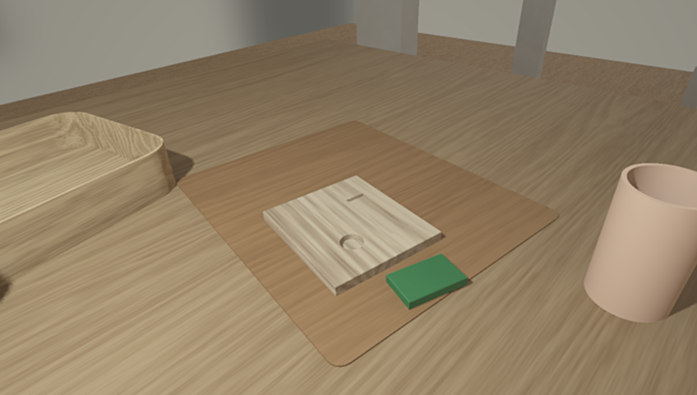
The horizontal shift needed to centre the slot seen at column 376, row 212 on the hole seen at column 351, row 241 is 51 mm.
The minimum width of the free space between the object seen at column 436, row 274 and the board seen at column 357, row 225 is 12 mm.
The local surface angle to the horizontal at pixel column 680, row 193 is 90 degrees.
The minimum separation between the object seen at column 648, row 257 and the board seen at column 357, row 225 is 119 mm.
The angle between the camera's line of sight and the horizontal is 33 degrees.
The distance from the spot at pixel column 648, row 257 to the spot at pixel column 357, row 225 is 223 mm.
